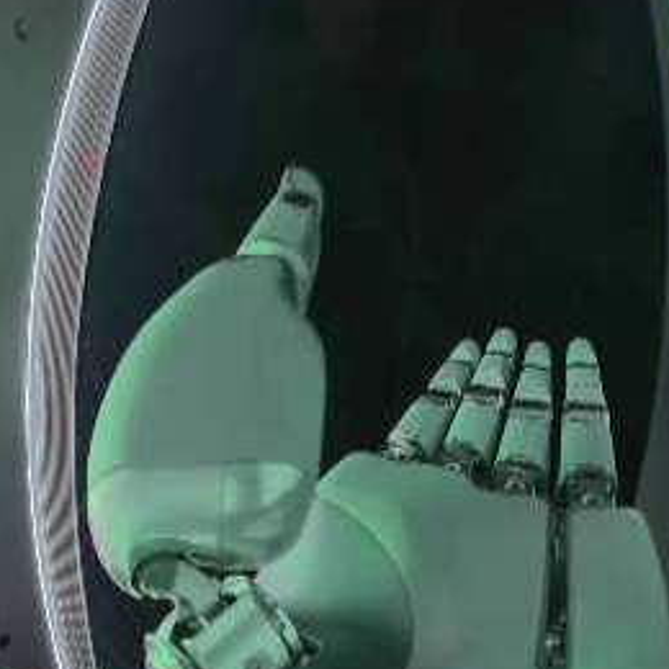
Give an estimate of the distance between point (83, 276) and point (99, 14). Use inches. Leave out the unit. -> 33.4
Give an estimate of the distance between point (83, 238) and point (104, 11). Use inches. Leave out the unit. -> 29.2
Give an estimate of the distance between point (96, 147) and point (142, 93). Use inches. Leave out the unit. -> 10.4
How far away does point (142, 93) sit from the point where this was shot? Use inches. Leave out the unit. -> 40.8
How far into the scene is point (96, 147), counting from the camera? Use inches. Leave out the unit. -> 43.0
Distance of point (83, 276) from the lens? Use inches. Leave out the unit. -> 45.6
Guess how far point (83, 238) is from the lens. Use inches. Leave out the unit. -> 44.6
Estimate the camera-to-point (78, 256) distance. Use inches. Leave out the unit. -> 44.5
